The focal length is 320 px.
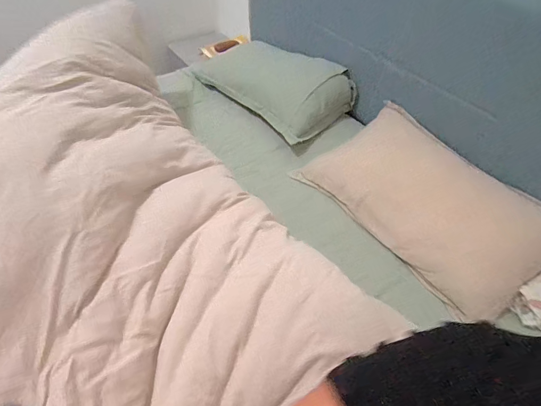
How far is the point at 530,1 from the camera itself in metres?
0.864

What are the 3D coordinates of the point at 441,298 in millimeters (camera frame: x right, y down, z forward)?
(450, 255, 914)

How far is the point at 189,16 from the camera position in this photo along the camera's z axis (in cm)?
246.6

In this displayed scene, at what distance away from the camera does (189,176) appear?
2.553 ft

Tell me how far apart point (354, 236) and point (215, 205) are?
1.608 feet

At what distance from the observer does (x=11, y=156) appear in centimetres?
52.2

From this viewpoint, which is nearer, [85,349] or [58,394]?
[58,394]

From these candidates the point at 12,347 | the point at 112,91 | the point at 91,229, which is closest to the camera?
the point at 12,347

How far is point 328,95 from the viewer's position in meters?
1.241

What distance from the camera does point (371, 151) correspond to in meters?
1.059

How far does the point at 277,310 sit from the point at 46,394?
0.363 meters

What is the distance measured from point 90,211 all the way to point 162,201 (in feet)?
0.527

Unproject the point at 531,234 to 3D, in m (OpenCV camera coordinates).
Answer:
(0.690, 0.084, 0.941)

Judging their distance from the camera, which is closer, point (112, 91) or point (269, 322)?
point (269, 322)

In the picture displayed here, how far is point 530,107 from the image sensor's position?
3.473 ft

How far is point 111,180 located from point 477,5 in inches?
43.39

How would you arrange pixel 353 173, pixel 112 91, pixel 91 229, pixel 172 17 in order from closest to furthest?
pixel 91 229 → pixel 112 91 → pixel 353 173 → pixel 172 17

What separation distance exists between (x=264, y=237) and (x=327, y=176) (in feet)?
1.630

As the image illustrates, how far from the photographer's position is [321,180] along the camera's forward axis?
108.8 centimetres

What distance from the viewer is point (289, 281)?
1.902ft

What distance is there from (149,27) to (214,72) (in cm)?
130.6

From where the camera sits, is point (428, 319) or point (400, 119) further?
point (400, 119)

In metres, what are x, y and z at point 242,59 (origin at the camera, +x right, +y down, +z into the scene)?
(-0.139, -0.680, 1.527)
